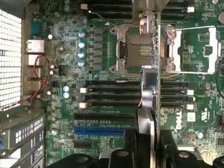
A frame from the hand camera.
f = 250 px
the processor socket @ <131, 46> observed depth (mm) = 344
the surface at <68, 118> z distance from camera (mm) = 360
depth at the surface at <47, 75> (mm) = 355
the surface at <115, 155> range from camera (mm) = 112
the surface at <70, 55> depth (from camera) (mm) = 353
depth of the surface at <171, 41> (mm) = 337
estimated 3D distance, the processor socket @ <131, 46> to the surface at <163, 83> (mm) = 69
